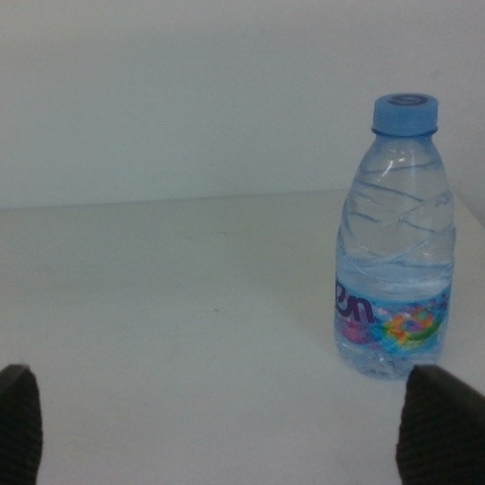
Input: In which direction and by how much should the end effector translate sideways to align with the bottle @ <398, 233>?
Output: Right: 10.7 centimeters.
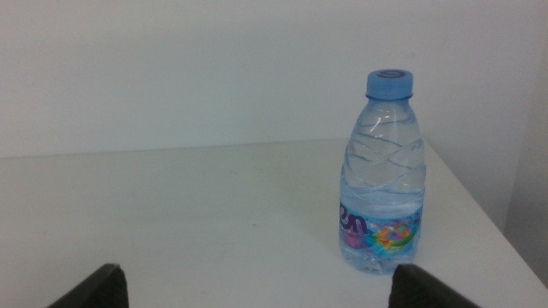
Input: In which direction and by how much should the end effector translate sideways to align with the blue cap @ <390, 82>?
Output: Right: 10.2 centimeters.
